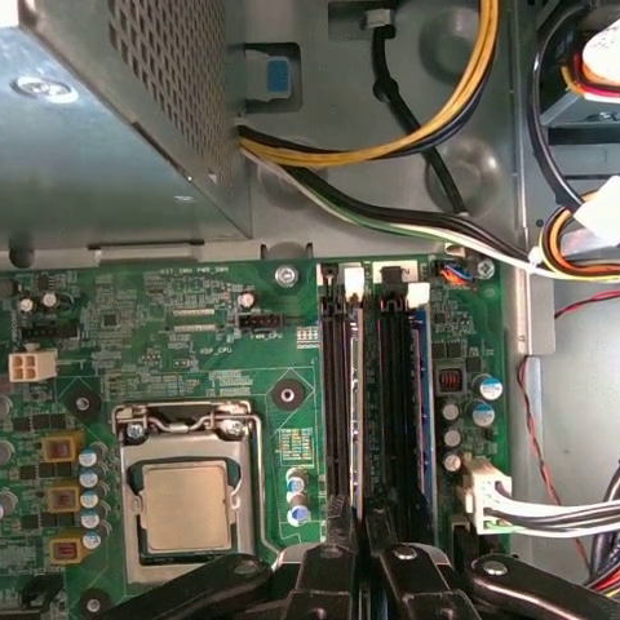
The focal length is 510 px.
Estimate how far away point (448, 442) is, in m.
0.178
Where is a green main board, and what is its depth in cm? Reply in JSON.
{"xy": [137, 349], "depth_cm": 18.8}
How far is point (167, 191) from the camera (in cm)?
11.3
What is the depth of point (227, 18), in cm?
16.0
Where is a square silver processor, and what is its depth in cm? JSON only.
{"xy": [186, 509], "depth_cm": 18.3}
